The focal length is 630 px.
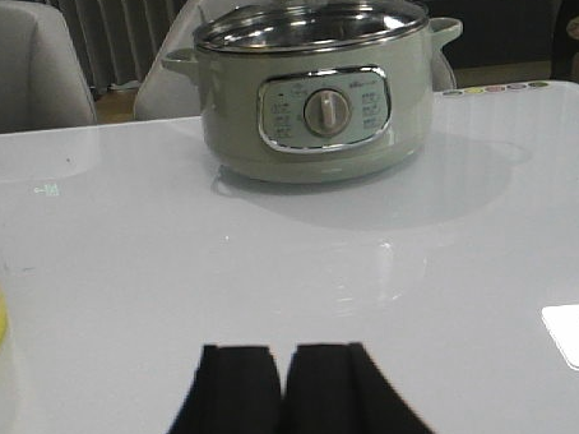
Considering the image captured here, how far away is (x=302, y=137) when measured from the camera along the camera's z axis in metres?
0.57

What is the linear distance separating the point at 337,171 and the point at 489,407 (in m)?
0.29

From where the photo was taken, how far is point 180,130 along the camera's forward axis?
83.7 centimetres

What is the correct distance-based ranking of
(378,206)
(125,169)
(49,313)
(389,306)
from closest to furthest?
(389,306)
(49,313)
(378,206)
(125,169)

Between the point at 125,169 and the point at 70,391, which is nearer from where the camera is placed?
the point at 70,391

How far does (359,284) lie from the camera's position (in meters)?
0.47

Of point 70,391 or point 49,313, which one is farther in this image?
point 49,313

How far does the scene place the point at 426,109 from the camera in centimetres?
62.4

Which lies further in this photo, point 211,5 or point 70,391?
point 211,5

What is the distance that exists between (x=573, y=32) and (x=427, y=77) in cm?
120.2

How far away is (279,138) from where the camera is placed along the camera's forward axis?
0.57 meters

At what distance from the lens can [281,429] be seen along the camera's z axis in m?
0.09

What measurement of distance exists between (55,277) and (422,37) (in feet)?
1.30

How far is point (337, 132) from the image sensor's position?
1.844ft

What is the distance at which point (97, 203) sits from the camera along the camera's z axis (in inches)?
25.48

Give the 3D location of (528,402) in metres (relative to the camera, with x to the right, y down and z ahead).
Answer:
(0.130, 0.101, 0.348)

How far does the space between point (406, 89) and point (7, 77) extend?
0.69 meters

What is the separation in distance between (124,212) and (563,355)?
416 mm

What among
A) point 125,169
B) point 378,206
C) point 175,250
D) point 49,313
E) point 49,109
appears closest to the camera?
point 49,313

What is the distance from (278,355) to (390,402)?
0.31 meters

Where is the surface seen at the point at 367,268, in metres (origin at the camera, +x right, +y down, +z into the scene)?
(0.060, 0.040, 0.483)

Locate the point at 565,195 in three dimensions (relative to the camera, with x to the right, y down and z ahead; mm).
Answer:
(244, -19, 564)

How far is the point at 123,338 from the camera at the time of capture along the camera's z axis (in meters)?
0.43
